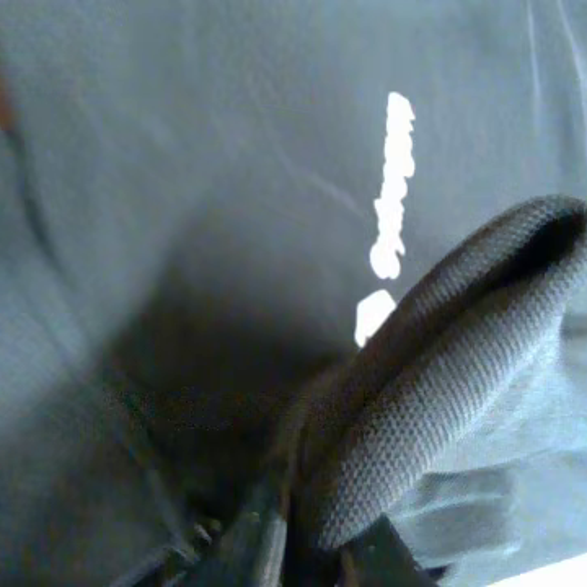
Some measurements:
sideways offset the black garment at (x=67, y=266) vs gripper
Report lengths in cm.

left by 6.9

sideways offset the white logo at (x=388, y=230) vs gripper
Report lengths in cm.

right by 3.1

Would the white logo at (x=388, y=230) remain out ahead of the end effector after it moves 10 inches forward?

No

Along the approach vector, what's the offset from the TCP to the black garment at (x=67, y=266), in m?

0.068

